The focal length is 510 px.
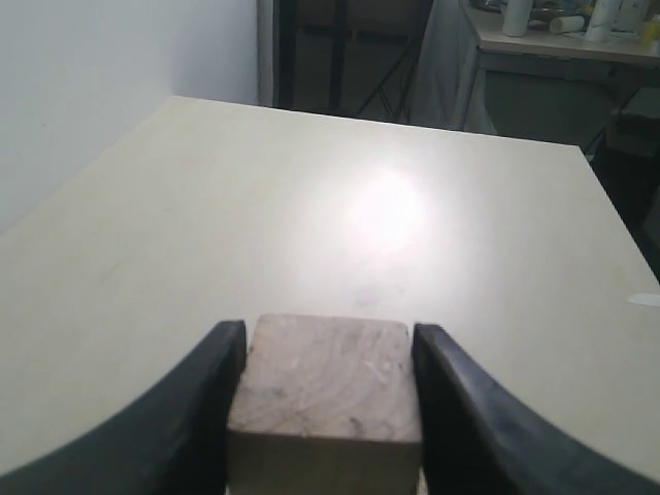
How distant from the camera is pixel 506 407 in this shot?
7.9cm

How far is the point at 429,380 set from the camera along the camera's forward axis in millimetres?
98

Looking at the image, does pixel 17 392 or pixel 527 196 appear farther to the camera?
pixel 527 196

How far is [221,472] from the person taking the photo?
62 millimetres

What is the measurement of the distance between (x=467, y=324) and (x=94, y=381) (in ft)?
1.04

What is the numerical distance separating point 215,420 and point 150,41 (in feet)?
2.66

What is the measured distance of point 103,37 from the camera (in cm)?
66.4

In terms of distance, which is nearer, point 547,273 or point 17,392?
point 17,392

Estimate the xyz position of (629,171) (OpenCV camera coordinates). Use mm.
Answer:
(1220, -213, 2074)

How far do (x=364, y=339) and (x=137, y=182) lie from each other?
582 mm

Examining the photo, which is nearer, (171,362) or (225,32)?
(171,362)

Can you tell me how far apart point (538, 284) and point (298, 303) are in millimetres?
252

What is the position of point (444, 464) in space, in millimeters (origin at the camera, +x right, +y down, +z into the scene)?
(15, 31, 65)

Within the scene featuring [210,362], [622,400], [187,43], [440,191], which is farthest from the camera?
[187,43]

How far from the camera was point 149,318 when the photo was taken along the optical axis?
0.45m

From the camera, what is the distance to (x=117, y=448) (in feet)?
0.22

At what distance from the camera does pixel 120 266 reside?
1.637 ft

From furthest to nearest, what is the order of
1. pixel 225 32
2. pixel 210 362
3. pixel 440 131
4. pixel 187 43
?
pixel 225 32 → pixel 187 43 → pixel 440 131 → pixel 210 362

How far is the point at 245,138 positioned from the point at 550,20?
1285 mm

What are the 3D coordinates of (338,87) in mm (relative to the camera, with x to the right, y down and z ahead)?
(59, -743, 2752)

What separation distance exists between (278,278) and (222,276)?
0.06 meters

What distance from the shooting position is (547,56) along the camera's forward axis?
59.92 inches

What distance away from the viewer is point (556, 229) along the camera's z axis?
620 mm
